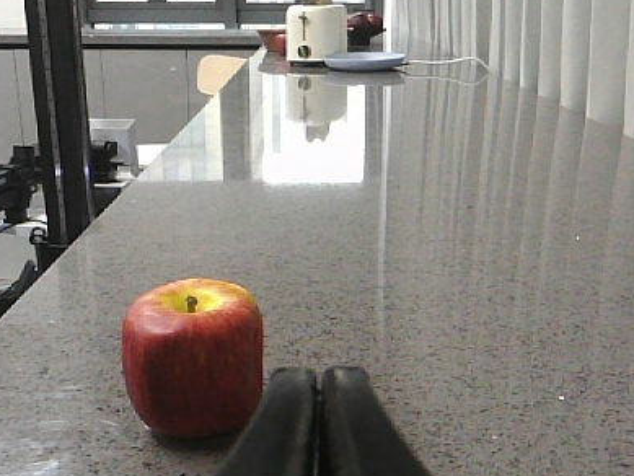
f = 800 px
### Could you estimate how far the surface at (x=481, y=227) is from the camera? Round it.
0.72 m

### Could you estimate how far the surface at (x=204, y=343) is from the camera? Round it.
0.36 m

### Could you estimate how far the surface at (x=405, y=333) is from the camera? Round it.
0.50 m

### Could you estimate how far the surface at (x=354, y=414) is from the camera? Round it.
0.10 m

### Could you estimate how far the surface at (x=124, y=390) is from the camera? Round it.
0.43 m

